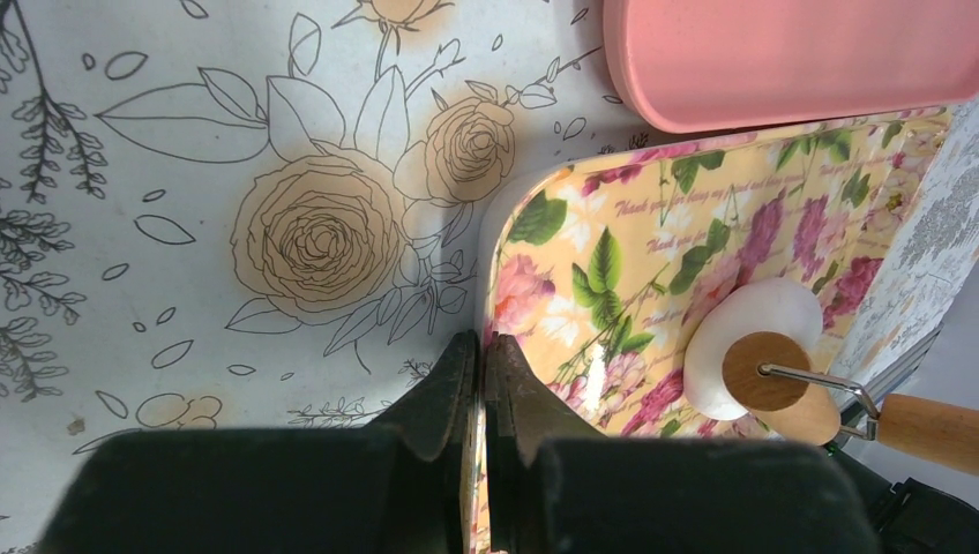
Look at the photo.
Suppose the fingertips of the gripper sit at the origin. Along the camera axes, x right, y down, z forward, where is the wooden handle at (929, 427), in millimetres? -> [176, 39, 45]
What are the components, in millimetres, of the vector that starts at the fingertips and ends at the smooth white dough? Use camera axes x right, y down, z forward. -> [127, -8, 70]
